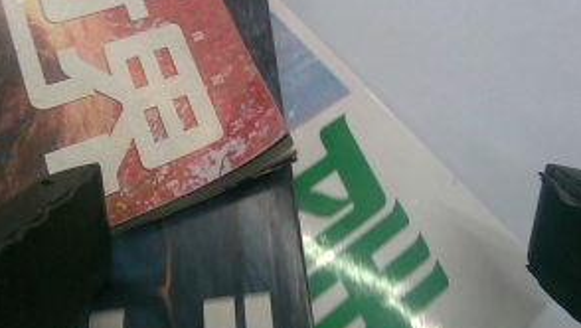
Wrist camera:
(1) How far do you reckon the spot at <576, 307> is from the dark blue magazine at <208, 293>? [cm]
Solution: 6.9 cm
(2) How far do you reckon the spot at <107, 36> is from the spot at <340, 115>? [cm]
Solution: 6.9 cm
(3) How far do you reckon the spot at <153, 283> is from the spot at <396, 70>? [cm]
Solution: 10.6 cm
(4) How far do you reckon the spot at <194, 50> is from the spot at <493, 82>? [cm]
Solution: 10.3 cm
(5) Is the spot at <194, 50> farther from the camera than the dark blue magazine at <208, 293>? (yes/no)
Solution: yes
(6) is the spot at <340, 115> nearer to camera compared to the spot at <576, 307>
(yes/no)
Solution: no
